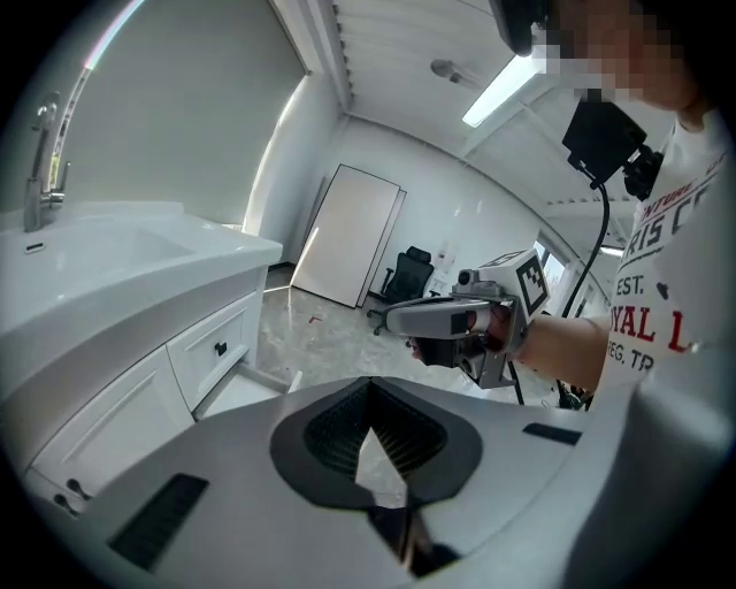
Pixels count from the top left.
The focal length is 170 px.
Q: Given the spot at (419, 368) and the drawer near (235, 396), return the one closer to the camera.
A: The drawer near (235, 396)
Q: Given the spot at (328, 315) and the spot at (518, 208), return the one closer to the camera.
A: The spot at (328, 315)
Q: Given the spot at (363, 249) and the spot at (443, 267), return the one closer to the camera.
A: The spot at (363, 249)
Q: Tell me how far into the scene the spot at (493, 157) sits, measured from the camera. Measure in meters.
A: 1.96 m
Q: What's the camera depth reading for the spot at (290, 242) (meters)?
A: 2.63 m
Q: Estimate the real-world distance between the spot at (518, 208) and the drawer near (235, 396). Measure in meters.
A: 4.28 m
